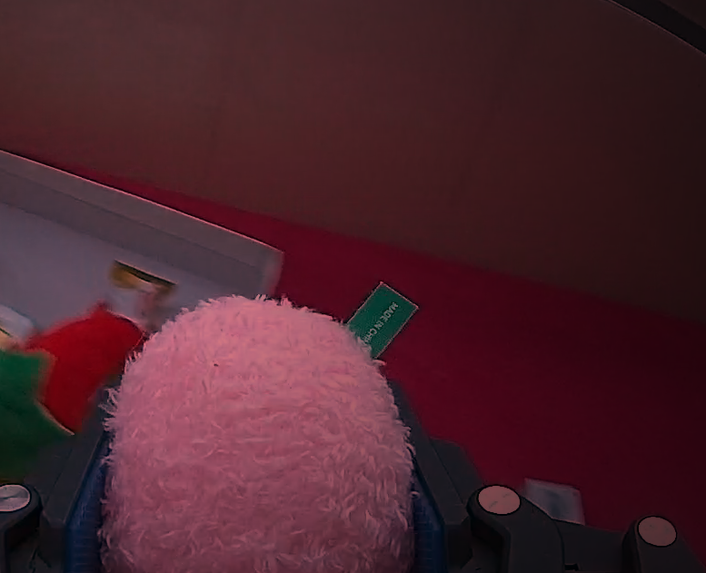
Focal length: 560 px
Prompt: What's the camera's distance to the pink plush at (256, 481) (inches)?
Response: 3 inches.

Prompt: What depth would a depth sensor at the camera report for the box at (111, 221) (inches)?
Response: 13 inches.

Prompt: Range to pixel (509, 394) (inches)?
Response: 14 inches.

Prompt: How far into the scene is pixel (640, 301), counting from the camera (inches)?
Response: 20 inches.

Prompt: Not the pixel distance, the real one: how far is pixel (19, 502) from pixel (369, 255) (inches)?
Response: 15 inches.

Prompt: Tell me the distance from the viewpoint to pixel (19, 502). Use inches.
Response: 3 inches.

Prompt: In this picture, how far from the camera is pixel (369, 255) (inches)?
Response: 17 inches.

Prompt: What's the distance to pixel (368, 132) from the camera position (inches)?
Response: 16 inches.

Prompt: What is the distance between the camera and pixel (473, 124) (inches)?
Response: 16 inches.

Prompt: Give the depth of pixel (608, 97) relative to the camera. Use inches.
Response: 15 inches.

